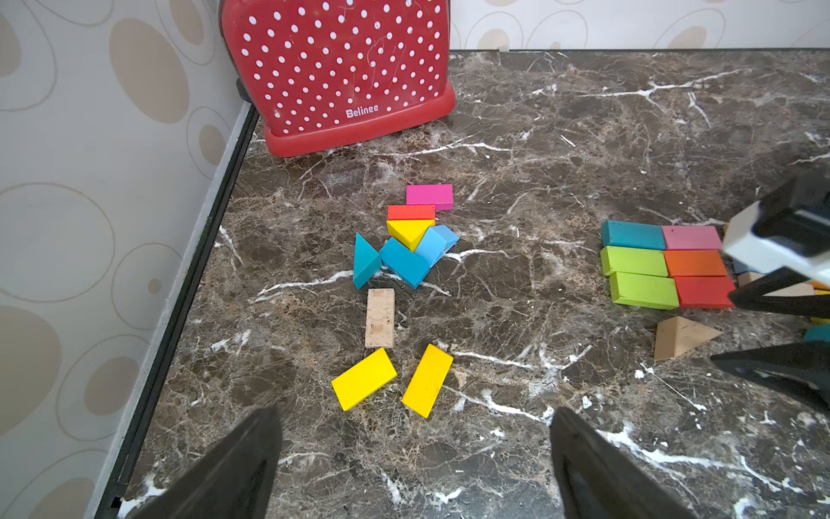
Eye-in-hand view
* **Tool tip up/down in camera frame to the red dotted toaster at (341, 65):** Up.
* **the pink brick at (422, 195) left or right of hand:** Right.
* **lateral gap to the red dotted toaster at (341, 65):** 79mm left.
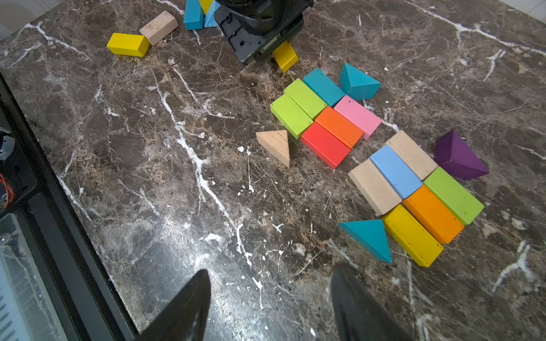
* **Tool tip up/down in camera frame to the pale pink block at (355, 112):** Up.
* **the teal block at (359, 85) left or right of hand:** Right.
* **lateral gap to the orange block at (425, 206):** 175mm right.
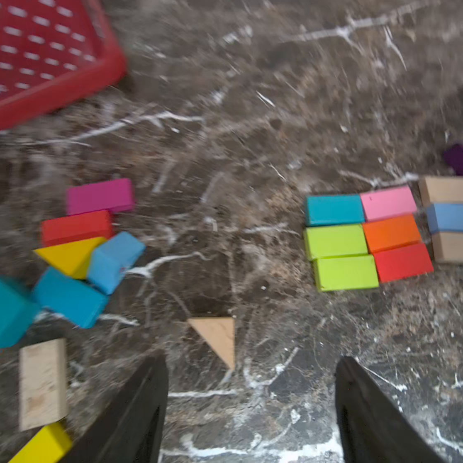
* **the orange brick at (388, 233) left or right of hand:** Right.
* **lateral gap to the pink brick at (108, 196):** 142mm left.
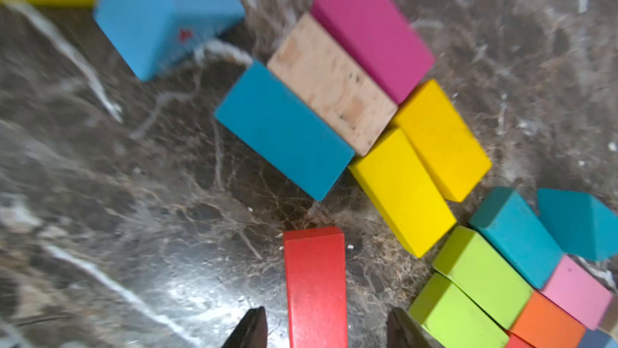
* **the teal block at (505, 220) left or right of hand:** Right.
